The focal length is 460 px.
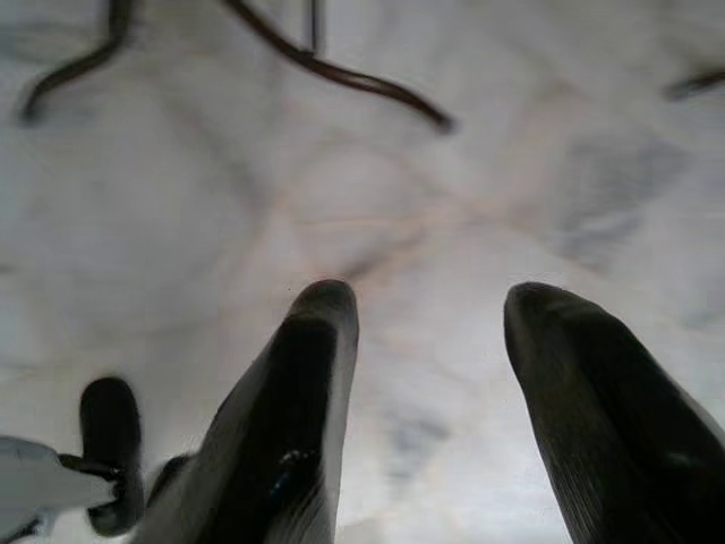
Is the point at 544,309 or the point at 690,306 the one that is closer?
the point at 544,309

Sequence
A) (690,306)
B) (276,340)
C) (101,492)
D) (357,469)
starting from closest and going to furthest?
(276,340) < (101,492) < (357,469) < (690,306)

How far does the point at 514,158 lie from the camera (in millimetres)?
785

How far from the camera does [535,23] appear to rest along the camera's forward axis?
2.686 ft

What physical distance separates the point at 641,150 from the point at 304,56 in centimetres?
60.2

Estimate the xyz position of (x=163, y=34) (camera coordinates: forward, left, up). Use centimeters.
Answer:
(80.6, 35.6, 41.6)

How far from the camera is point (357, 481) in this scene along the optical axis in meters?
0.625

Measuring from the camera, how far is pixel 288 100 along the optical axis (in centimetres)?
78.4

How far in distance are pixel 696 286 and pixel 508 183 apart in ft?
1.206

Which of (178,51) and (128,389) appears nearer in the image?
(128,389)

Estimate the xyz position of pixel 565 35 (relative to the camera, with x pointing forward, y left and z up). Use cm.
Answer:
(81.7, -36.2, 41.9)

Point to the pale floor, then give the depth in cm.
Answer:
(341, 169), 75.5 cm

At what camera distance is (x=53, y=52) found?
2.621 ft

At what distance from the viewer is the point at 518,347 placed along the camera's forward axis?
3.70 inches

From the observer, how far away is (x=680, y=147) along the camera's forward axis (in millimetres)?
803

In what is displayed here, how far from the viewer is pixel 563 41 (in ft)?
2.674

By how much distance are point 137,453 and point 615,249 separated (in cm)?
78.9

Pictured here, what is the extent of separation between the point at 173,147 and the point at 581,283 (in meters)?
0.725
